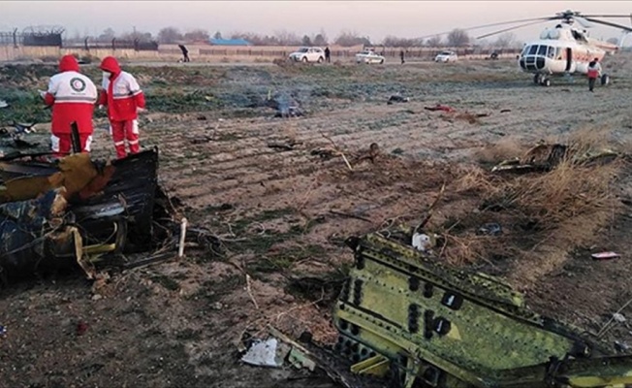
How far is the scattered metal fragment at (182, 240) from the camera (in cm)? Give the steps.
Opposite edges: (184, 217), (180, 258)
Physical span ≈ 35.9 cm
Apparent span = √((184 - 180)² + (258 - 217)²) = 41 px
Focal length ≈ 580 px
Depth = focal length × physical span / apparent span = 580 × 35.9 / 41 = 507.9 cm
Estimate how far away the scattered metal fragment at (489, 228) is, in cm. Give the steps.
Opposite edges: (476, 231), (502, 231)
Physical span ≈ 28.2 cm
Apparent span = 502 - 476 = 26 px
Depth = focal length × physical span / apparent span = 580 × 28.2 / 26 = 629.1 cm
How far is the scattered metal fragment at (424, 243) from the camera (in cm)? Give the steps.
Opposite edges: (411, 241), (434, 241)
Physical span ≈ 20.8 cm
Apparent span = 434 - 411 = 23 px
Depth = focal length × physical span / apparent span = 580 × 20.8 / 23 = 524.5 cm
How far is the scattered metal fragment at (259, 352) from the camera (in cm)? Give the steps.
Opposite edges: (240, 358), (282, 359)
Physical span ≈ 26.8 cm
Apparent span = √((282 - 240)² + (359 - 358)²) = 42 px
Depth = focal length × physical span / apparent span = 580 × 26.8 / 42 = 370.1 cm
